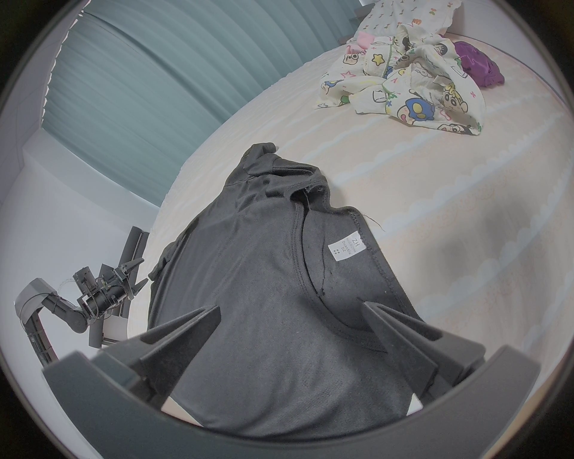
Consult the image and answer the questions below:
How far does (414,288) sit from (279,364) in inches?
5.30

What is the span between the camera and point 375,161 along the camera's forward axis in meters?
0.16

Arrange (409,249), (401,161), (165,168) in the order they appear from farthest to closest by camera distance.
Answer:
(165,168) → (401,161) → (409,249)

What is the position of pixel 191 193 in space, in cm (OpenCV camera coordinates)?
(-35.4, -13.6, 51.3)

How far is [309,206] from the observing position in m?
0.17

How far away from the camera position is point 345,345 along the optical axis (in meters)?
0.10

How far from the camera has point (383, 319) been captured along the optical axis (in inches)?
2.59

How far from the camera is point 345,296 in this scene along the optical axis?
12.1cm

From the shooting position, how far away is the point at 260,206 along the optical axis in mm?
219

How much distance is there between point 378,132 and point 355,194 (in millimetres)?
108

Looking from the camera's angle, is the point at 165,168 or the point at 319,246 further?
the point at 165,168

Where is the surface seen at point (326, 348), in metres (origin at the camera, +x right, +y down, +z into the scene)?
(0.032, 0.098, 0.107)

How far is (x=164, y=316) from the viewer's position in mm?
276

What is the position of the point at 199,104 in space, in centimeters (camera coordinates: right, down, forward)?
(-78.1, -111.4, 103.0)

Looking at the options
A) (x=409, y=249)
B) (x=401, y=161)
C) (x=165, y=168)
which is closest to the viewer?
(x=409, y=249)

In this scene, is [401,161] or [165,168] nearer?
[401,161]

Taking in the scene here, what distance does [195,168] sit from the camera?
714mm

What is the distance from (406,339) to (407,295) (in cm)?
6.4

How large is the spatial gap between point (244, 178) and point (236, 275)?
0.18 m

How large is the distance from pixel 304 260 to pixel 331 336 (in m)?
0.08

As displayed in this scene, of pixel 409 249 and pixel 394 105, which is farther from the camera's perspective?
pixel 394 105

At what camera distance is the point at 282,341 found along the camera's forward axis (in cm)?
12.8

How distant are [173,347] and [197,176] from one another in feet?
2.26
